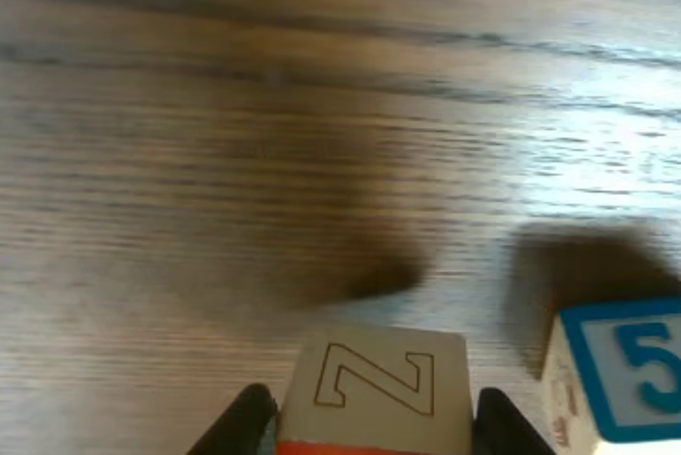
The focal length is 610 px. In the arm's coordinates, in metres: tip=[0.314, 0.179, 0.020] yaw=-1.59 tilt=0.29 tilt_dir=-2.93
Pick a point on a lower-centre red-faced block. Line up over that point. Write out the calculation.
Lower-centre red-faced block: pixel (372, 450)
Going straight down, the gripper lands at: (368, 419)
Offset right in the picture: about 0.001 m
Offset up in the picture: about 0.009 m (measured in the arm's xy plane; from this camera angle, the point appears below the landing spot)
Picture right, in the arm's axes = (cos(yaw), sin(yaw)) = (cos(-1.59), sin(-1.59)) = (-0.019, -1.000)
Picture up, in the arm's axes = (-sin(yaw), cos(yaw)) = (1.000, -0.019)
Move = offset right * picture right + offset up * picture up = 0.001 * (-0.019, -1.000) + 0.009 * (1.000, -0.019) = (0.009, -0.001) m
New position = tip + move = (0.314, 0.179) + (0.009, -0.001) = (0.323, 0.178) m
Length of the move = sqrt(0.009^2 + (-0.001)^2) = 0.009 m
Lined up before moving (within 0.02 m)? 0.009 < 0.02, so yes
